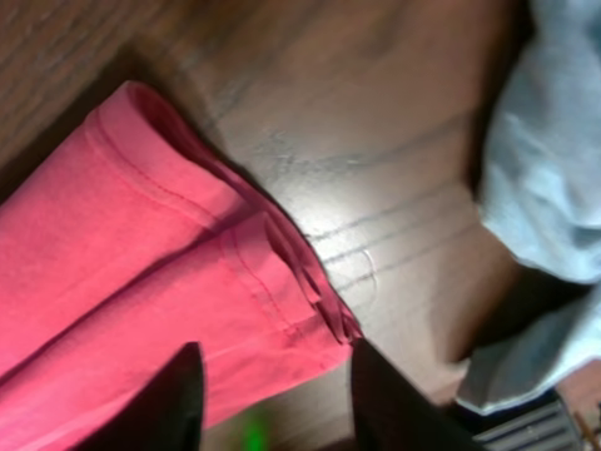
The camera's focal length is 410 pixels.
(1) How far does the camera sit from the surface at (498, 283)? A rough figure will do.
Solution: About 20 centimetres
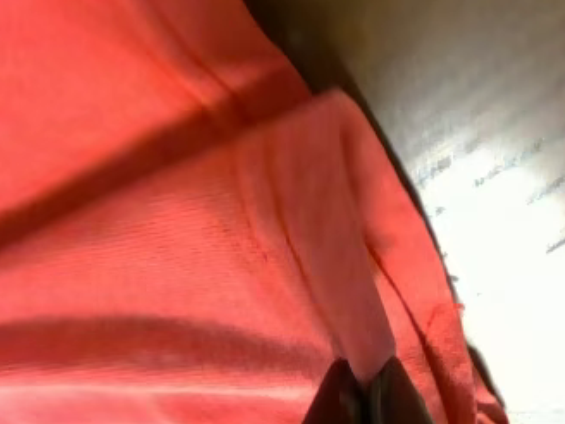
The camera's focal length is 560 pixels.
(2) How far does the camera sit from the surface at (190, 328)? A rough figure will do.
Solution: About 14 centimetres
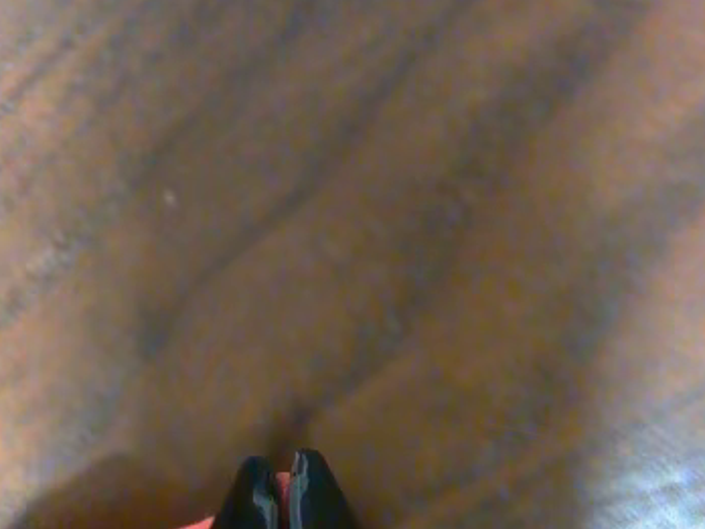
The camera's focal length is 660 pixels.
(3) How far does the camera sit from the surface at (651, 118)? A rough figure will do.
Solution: About 9 centimetres
